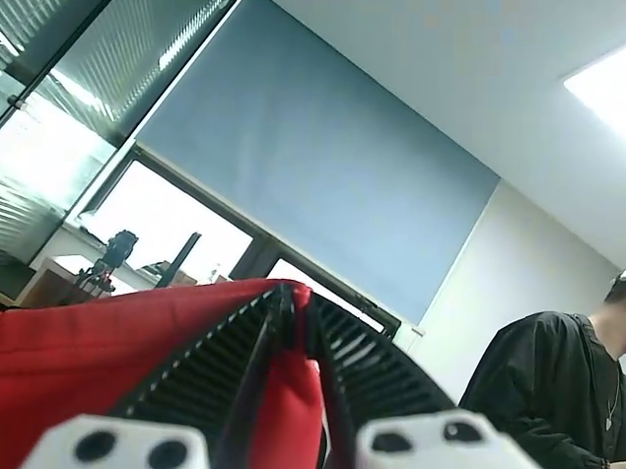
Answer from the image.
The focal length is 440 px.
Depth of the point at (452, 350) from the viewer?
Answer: ~2.70 m.
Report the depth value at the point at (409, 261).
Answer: ~2.65 m.
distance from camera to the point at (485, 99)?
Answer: ~2.36 m.
